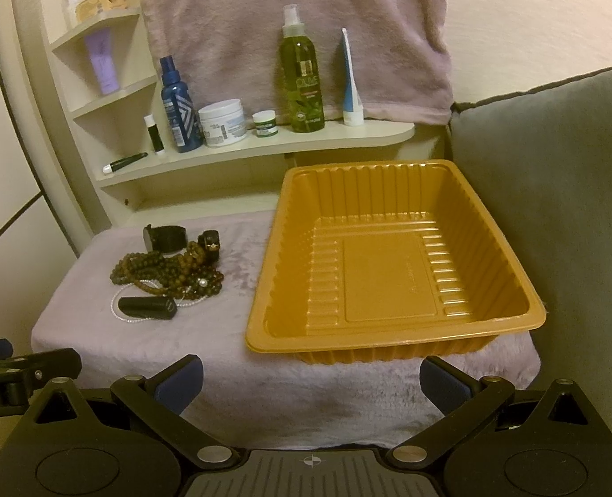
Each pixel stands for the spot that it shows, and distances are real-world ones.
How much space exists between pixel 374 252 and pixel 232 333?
0.178 meters

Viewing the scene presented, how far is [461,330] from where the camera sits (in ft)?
0.642

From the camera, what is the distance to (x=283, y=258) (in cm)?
29.4

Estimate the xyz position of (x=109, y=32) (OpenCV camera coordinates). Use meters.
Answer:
(-0.297, -0.337, 0.359)

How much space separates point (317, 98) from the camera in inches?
16.00

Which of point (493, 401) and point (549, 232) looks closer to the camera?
point (493, 401)

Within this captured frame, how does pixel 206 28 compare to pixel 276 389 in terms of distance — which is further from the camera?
pixel 206 28

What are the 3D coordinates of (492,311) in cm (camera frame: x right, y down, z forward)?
(15.9, 5.1, 24.8)

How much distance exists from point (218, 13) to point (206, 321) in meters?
0.407

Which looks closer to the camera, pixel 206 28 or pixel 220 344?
pixel 220 344

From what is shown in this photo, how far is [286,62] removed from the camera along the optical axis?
38.1 cm

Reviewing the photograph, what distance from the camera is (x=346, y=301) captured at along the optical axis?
316 mm

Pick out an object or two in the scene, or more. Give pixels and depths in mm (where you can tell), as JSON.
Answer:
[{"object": "black cylinder", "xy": [148, 309], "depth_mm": 323}, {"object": "empty orange tray", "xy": [357, 346], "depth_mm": 204}, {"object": "grey cushion", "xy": [580, 215], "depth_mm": 202}, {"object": "dark bracelet", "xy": [210, 240]}, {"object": "shelf", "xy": [268, 146], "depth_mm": 416}, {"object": "pink towel", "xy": [234, 37], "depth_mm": 388}]

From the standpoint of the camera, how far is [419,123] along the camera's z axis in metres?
0.432

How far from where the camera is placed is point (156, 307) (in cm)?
32.0

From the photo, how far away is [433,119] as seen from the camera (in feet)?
1.397

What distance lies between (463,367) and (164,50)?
0.547 metres

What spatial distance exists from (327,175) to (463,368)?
10.64 inches
